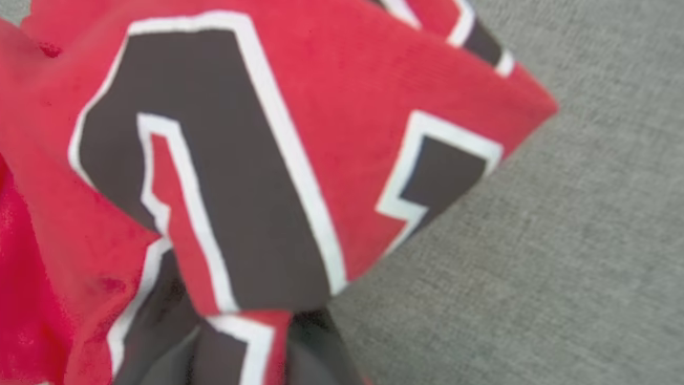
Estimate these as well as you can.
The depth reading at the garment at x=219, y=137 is 70 millimetres.
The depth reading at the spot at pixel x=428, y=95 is 74 millimetres.
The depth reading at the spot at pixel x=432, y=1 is 77 millimetres.
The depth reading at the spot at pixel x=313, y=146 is 70 millimetres.
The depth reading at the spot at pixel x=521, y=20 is 155 millimetres.
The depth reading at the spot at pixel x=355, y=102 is 71 millimetres.
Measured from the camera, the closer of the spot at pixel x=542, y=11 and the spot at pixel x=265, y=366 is the spot at pixel x=265, y=366.
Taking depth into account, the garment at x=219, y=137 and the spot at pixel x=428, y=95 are 29 millimetres apart.
